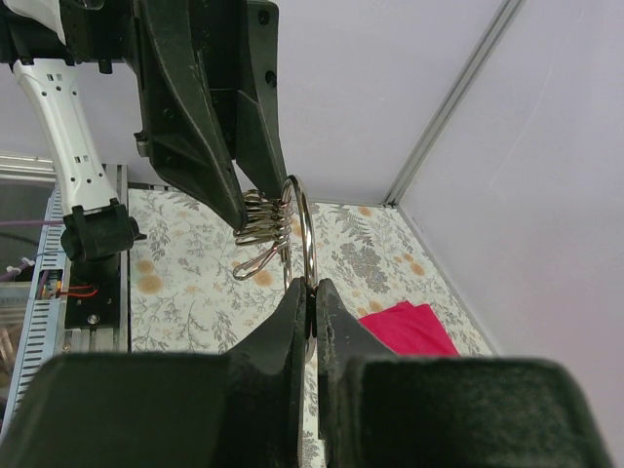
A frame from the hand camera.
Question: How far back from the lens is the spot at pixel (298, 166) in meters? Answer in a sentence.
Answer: In camera coordinates, the spot at pixel (298, 166) has a depth of 0.973 m.

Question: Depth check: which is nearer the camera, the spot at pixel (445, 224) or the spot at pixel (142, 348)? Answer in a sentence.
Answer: Between the spot at pixel (445, 224) and the spot at pixel (142, 348), the one more in the foreground is the spot at pixel (142, 348).

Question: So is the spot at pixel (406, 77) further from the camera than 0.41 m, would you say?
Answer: Yep

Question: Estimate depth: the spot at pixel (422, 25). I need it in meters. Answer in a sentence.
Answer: The camera sees the spot at pixel (422, 25) at a depth of 0.803 m.

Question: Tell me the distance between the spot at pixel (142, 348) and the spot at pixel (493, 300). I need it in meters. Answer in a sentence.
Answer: The real-world distance between the spot at pixel (142, 348) and the spot at pixel (493, 300) is approximately 0.723 m.

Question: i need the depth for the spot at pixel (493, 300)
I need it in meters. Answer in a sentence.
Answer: From the lens, the spot at pixel (493, 300) is about 0.858 m away.

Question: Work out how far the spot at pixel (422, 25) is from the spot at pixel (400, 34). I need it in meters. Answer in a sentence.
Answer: The spot at pixel (422, 25) and the spot at pixel (400, 34) are 0.052 m apart.

